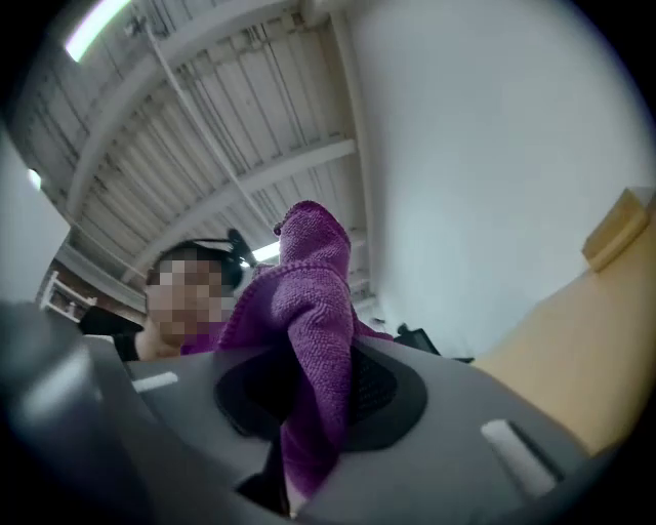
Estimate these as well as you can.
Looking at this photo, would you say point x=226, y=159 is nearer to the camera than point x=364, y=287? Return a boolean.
true
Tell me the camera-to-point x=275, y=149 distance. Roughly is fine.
approx. 1.4 meters
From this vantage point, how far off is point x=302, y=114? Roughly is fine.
approx. 1.2 meters
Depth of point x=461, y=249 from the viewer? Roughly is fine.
approx. 0.8 meters
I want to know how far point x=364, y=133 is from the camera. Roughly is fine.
approx. 1.2 meters
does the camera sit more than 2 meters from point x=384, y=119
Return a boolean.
false
